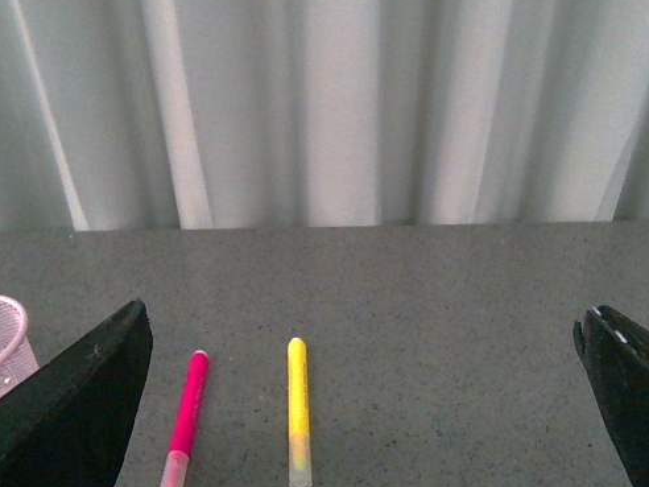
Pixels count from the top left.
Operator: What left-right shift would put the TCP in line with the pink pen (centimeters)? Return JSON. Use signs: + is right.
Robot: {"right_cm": -10.4}
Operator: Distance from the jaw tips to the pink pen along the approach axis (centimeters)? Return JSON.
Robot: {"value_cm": 16.9}
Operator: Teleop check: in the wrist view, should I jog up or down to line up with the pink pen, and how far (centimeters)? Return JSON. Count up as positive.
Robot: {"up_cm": -27.0}
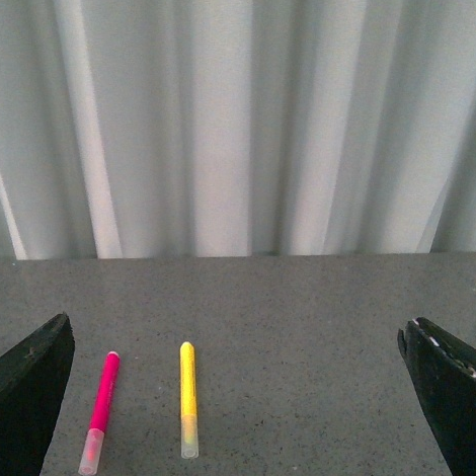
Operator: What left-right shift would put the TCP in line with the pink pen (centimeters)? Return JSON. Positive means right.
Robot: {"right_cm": -10.2}
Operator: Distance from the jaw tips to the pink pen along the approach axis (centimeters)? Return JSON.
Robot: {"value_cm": 16.0}
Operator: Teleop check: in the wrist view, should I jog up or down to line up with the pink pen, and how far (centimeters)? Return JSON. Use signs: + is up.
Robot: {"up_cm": -26.8}
